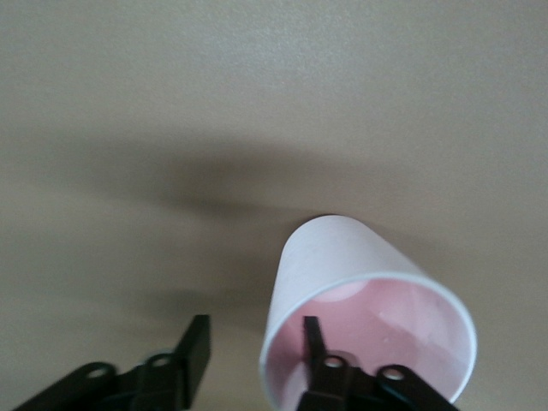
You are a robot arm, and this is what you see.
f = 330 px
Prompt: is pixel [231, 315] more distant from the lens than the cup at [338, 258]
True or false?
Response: true

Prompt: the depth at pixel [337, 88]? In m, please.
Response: around 0.164 metres

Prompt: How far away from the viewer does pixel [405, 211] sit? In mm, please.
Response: around 187 millimetres

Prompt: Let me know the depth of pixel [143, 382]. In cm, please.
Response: around 10.5 centimetres

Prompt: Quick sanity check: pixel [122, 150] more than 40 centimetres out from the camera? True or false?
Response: false

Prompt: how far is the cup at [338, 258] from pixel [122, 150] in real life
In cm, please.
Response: around 12.1 centimetres

